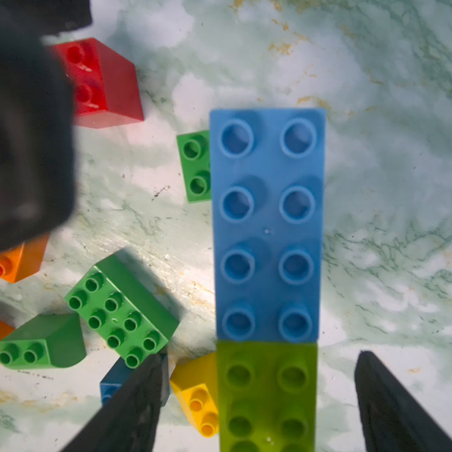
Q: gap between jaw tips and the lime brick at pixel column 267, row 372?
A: I'd put it at 13mm.
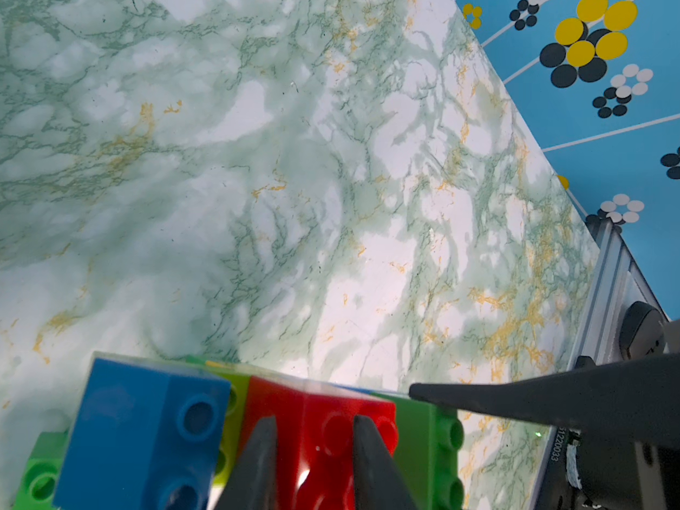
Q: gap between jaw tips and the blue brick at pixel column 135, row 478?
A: I'd put it at 40mm.
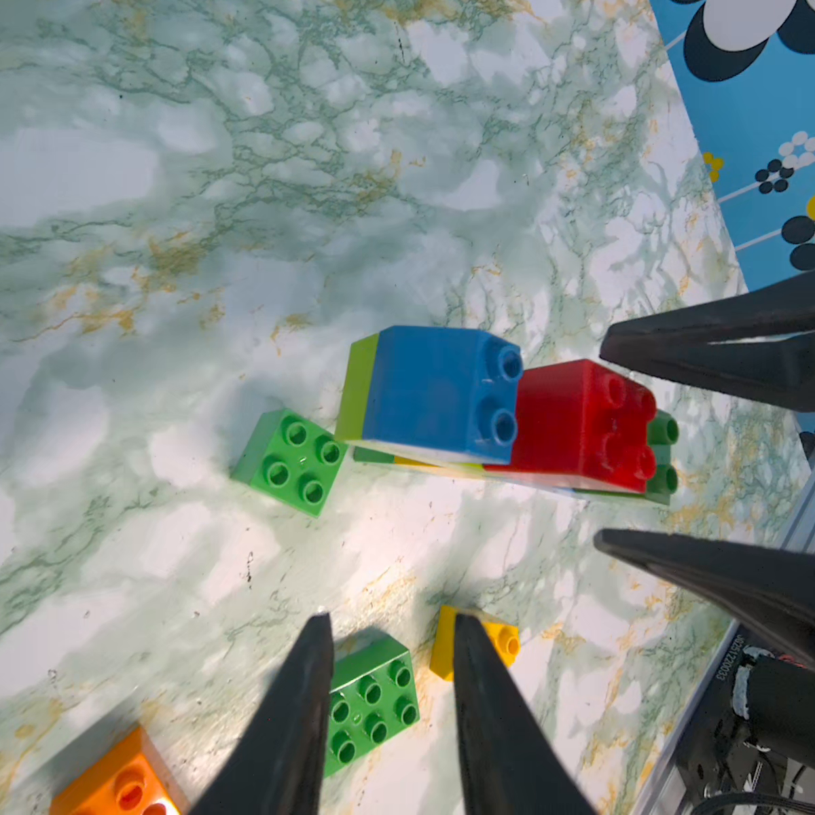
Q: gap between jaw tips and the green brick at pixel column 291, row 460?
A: I'd put it at 96mm.
